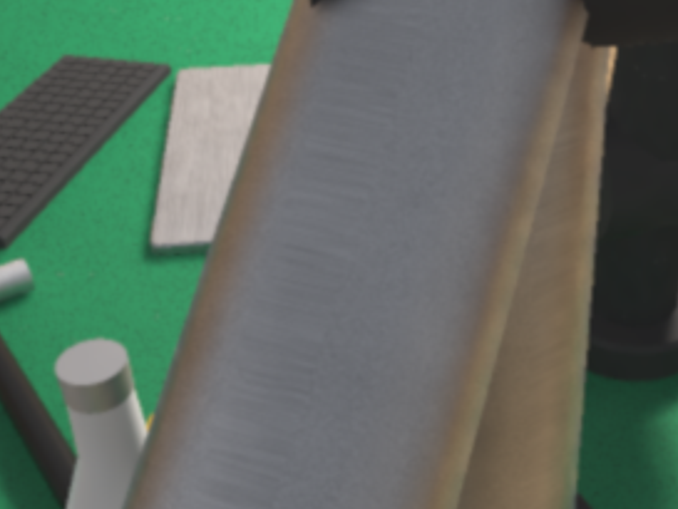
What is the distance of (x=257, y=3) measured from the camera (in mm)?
1402

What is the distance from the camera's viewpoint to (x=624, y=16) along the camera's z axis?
0.872ft

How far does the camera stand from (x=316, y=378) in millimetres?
218

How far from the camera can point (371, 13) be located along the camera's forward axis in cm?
23.9

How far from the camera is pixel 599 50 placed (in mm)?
287

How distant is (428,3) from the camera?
0.235 m

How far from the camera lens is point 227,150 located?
1.064m

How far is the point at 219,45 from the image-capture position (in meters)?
1.298
